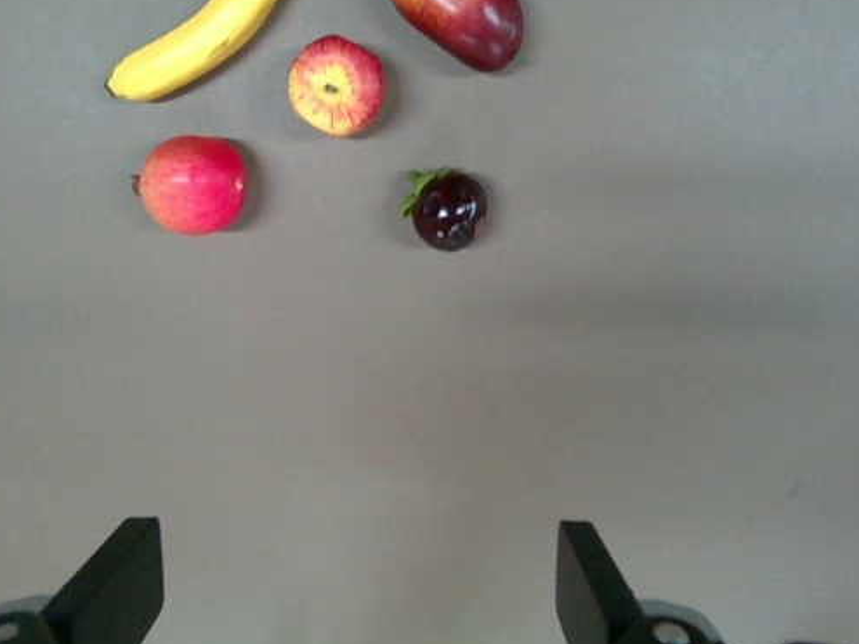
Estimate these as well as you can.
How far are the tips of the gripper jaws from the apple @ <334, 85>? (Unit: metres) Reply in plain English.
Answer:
Measured from the fingertips, the apple @ <334, 85> is 0.376 m away.
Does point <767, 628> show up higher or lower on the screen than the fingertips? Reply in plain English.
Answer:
In the camera image, point <767, 628> appears lower than the fingertips.
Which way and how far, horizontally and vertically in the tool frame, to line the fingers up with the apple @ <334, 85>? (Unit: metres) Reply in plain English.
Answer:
The sideways and vertical offset from the gripper's axis to the apple @ <334, 85> is 0.037 m left and 0.185 m up.
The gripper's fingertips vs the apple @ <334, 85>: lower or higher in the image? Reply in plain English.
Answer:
The gripper's fingertips are lower in the image.
